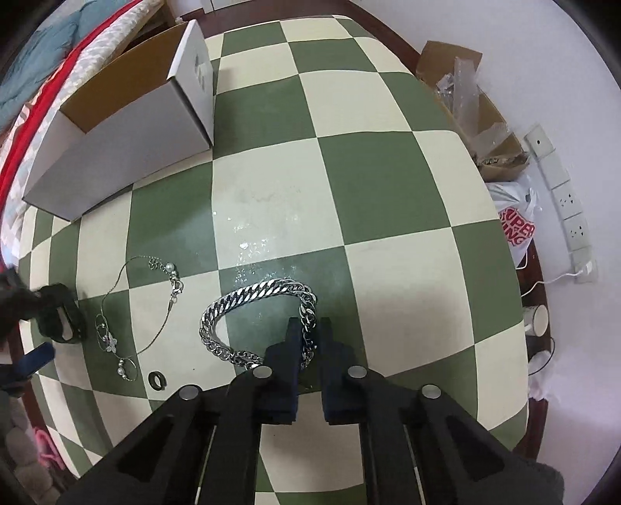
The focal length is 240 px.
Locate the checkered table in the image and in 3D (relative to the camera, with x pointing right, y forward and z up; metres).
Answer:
[388,175], at (0.052, 0.144, 0.059)

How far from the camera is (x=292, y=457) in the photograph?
114 millimetres

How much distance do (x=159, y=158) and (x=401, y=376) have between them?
0.708 ft

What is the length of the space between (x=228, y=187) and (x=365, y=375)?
0.134 m

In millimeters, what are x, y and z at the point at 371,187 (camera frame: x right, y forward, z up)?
(39, 143, 48)

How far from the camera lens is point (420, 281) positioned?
0.132m

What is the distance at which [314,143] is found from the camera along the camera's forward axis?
0.490 feet

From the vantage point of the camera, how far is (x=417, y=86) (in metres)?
0.162

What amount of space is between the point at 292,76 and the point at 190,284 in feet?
0.623

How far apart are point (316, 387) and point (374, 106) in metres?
0.203

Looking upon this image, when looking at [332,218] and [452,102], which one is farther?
[452,102]

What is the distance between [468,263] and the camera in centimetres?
13.3

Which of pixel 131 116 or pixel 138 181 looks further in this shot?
pixel 138 181

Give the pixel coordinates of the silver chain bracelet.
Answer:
(252,306)

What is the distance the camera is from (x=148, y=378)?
4.85 inches

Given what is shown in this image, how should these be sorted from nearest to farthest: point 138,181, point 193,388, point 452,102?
point 193,388, point 138,181, point 452,102

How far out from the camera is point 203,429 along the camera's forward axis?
0.060m

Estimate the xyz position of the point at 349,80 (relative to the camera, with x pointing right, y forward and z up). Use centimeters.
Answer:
(3.6, 16.2, 16.0)

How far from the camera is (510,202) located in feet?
1.309
